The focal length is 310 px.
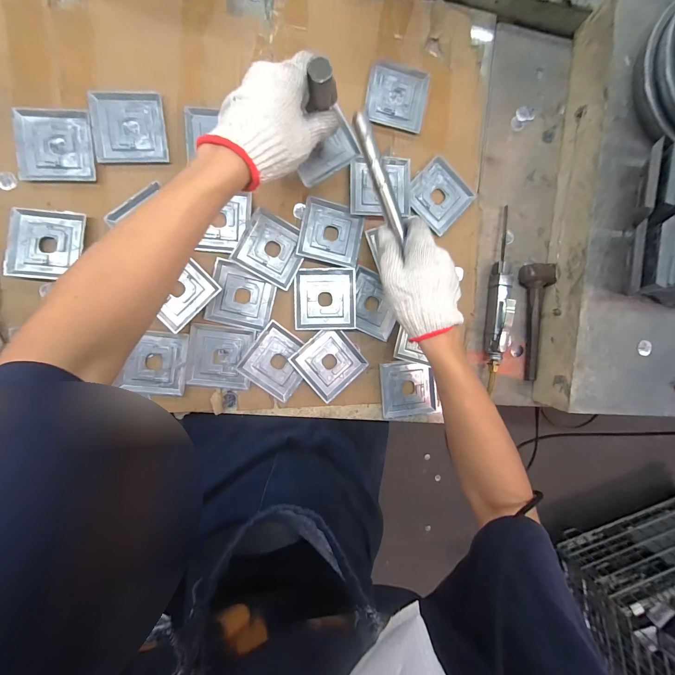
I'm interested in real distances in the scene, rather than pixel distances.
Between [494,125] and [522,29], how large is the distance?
167mm

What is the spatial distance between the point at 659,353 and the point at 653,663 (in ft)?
3.63

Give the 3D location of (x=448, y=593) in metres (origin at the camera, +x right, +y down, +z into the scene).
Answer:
(0.110, 0.254, 0.303)

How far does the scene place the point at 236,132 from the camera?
281 mm

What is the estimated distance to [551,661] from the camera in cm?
22.4

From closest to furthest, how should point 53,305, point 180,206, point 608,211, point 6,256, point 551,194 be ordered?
point 53,305 < point 180,206 < point 6,256 < point 608,211 < point 551,194

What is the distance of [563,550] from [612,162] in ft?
4.31

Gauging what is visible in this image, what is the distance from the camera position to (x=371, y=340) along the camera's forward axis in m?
0.47

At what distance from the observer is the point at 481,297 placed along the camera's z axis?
19.48 inches

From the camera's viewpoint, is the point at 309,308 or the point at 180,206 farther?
the point at 309,308

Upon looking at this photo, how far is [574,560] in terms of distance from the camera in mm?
1081

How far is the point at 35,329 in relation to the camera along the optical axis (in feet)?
0.69

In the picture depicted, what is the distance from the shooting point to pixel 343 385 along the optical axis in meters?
0.47

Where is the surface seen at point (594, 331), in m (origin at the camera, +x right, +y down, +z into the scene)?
(0.374, -0.008, 0.445)

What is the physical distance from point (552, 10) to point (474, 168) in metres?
0.27

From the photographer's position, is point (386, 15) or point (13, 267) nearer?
point (13, 267)

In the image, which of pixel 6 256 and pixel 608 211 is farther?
pixel 608 211

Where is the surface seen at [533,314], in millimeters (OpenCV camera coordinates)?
(316, -38, 492)

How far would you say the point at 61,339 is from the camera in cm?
22.0

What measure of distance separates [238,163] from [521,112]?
48.7 centimetres

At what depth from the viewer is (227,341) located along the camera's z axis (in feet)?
1.47

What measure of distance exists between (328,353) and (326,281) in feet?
0.35

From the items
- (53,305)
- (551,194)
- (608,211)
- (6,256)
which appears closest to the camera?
(53,305)
